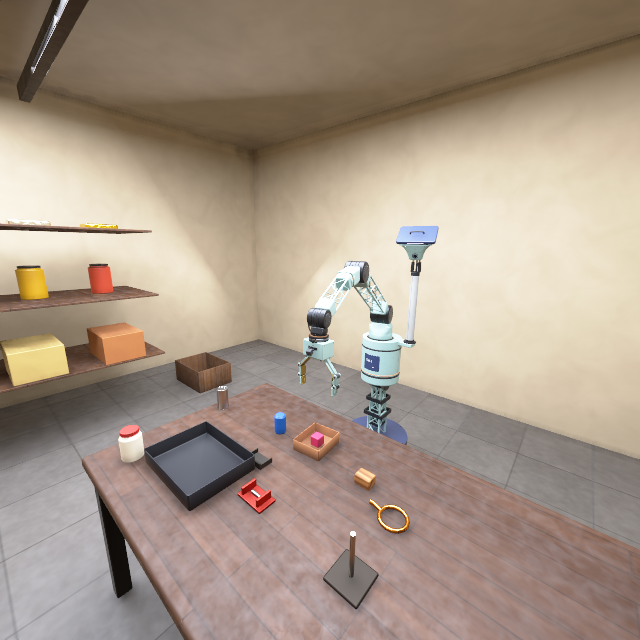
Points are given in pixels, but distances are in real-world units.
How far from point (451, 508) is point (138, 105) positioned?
4664 mm

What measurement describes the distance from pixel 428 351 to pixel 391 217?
1.67 meters

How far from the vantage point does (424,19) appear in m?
2.11

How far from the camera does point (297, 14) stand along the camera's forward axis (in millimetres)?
2080

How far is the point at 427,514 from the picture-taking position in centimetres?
111.6

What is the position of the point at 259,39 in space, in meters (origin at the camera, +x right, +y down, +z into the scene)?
(-0.461, -2.137, 2.338)

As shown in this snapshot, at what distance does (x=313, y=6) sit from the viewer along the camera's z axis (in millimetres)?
2009

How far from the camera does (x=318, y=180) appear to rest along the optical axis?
14.100 feet

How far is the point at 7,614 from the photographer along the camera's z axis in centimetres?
146.0

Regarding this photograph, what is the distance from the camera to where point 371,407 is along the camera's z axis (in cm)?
243.7

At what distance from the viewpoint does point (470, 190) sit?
3093 mm

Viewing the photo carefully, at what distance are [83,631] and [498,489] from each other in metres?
1.95

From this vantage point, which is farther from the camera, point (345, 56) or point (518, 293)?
point (518, 293)

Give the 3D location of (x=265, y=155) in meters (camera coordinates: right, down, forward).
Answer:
(-0.869, -2.622, 4.891)

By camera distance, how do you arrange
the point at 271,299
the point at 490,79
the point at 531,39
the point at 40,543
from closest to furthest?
1. the point at 40,543
2. the point at 531,39
3. the point at 490,79
4. the point at 271,299

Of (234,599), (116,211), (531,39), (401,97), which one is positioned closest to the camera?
(234,599)

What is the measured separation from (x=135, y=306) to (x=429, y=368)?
3.89m

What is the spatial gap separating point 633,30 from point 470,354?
2772mm

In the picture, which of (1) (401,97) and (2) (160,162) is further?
(2) (160,162)

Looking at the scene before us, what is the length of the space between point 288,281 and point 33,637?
4.26 m

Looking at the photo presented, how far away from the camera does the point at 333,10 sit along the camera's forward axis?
2.04 meters

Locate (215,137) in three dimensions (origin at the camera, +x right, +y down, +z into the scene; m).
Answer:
(-1.525, -2.662, 4.478)

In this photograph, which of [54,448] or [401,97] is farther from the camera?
[401,97]
